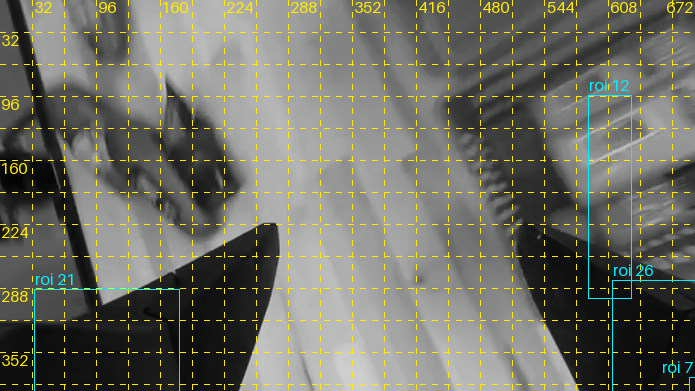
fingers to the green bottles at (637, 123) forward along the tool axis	6 cm
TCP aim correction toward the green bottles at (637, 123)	right 10 cm and up 2 cm
